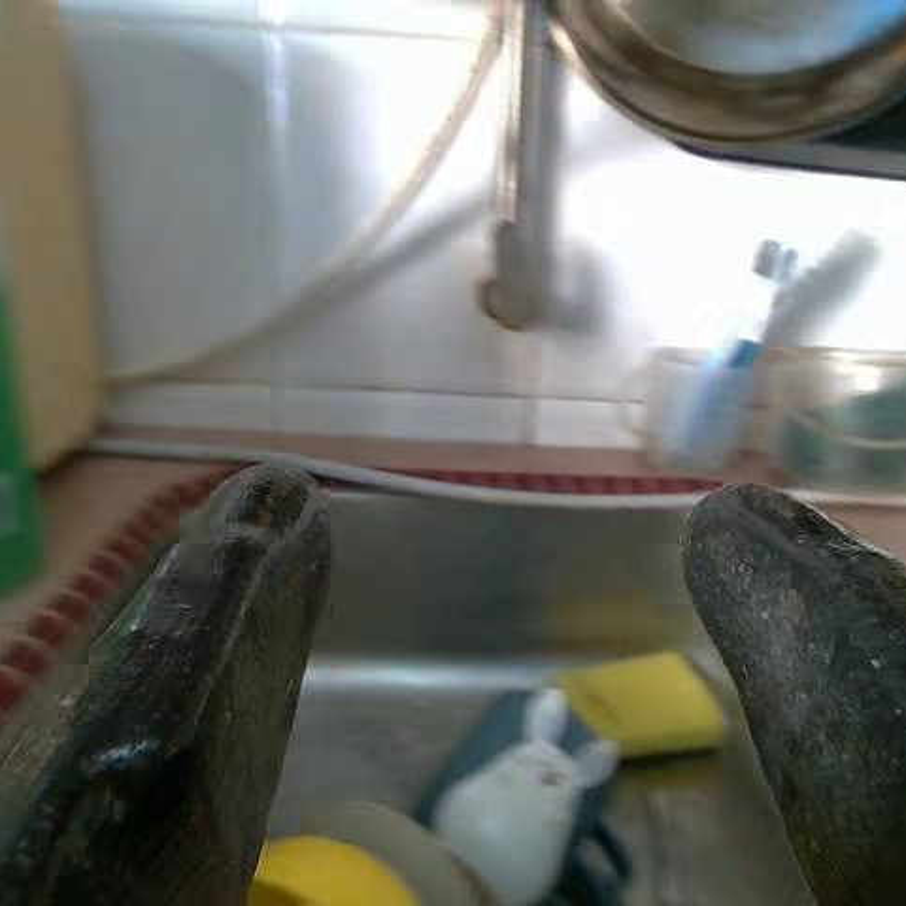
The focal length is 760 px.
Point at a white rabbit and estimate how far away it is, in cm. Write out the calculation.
Location: (508, 816)
Endpoints: (475, 867), (585, 746)
Size in the image = sqrt((585 - 475)**2 + (867 - 746)**2) = 164 px
Real size ~ 8.0 cm
Distance from the camera = focal length * real size / size in the image = 760 * 8.0 / 164 = 37.1 cm
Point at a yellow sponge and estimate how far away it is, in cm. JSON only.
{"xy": [650, 703], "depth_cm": 48.4}
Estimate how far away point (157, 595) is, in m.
0.068
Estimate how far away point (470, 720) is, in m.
0.493
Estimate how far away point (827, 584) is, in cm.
7.3
